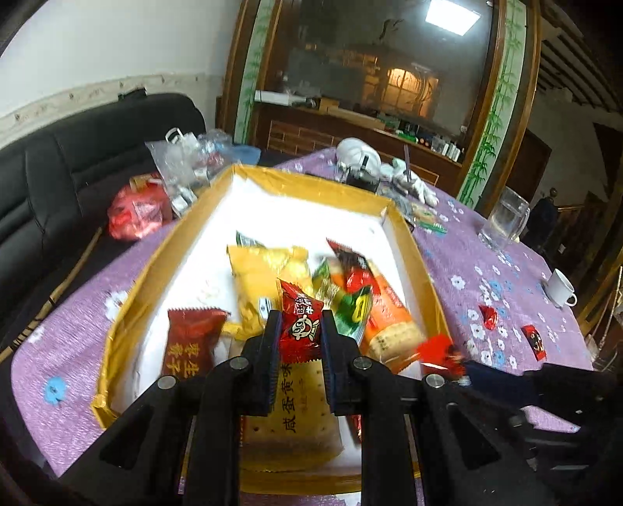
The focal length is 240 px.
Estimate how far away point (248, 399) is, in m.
0.066
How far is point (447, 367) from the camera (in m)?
0.100
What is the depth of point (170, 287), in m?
0.182
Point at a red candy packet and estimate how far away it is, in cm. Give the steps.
Position in the image: (302, 323)
Edge pixels: (301, 289), (301, 362)
Apparent span = 362 − 289 = 73 px
True span ≈ 3.5 cm
Distance = focal length × true span / apparent span = 240 × 3.5 / 73 = 11.5 cm
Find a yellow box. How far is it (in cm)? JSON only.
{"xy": [405, 230], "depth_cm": 26.9}
